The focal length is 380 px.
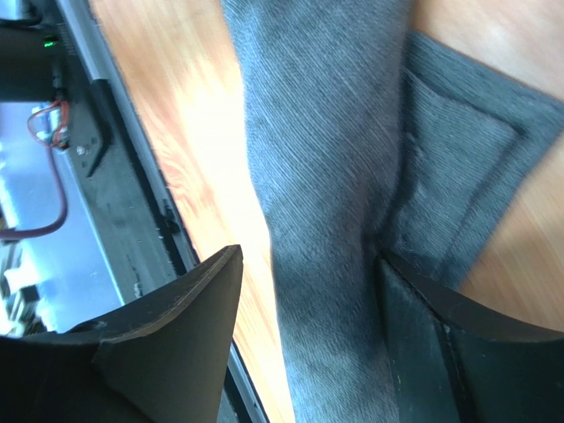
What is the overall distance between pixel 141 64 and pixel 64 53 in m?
0.12

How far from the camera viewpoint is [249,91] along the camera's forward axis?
0.426ft

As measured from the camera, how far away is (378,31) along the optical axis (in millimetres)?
117

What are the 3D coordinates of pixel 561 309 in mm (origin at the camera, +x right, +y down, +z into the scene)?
(86, 30, 109)

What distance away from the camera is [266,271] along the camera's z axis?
0.21m

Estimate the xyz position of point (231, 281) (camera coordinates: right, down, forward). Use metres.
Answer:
(-0.017, 0.024, 0.130)

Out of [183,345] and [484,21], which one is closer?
[183,345]

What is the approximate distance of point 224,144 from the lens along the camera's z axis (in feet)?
0.71

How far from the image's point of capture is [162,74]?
9.82 inches

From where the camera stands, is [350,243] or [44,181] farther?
[44,181]

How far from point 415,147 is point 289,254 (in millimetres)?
58

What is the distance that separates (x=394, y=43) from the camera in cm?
11.8

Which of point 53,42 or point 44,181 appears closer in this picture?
point 53,42

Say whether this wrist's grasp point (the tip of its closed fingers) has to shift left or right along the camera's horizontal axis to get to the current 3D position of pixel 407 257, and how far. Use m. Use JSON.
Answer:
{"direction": "right", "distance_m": 0.036}

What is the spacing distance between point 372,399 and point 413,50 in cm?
12.3

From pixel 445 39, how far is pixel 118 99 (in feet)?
0.90

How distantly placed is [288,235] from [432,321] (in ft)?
0.20

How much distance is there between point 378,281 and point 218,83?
13.9cm

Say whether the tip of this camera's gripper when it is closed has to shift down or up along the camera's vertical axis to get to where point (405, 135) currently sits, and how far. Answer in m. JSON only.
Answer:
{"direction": "up", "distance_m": 0.044}

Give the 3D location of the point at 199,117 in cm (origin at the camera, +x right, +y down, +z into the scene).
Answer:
(-4.9, -5.6, 23.0)

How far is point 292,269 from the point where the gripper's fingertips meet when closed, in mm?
19

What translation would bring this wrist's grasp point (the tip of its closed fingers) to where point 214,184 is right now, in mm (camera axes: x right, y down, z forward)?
(-52, -33, 84)

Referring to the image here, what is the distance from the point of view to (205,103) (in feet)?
0.73

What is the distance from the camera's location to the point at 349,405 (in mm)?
134

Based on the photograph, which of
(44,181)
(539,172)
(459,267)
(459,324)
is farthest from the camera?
(44,181)

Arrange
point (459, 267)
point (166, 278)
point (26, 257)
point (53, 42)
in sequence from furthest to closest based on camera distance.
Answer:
point (26, 257)
point (53, 42)
point (166, 278)
point (459, 267)

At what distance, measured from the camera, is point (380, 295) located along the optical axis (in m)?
0.14
